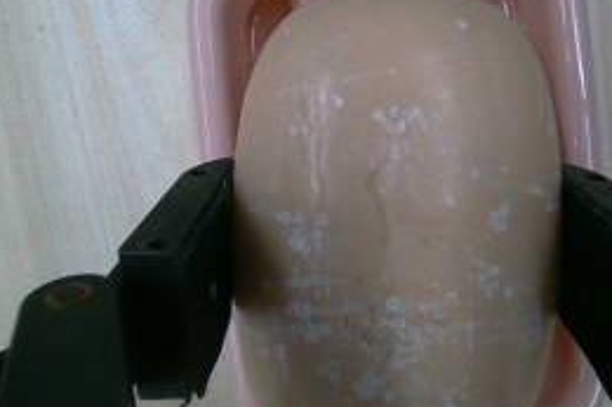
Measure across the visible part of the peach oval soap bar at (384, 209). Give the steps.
Real span ≈ 5.0 cm
Edges: (236, 209), (556, 209)
Span in the image = 556 - 236 = 320 px
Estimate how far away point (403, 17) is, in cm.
7.5
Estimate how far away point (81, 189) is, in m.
0.145
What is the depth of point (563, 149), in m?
0.112
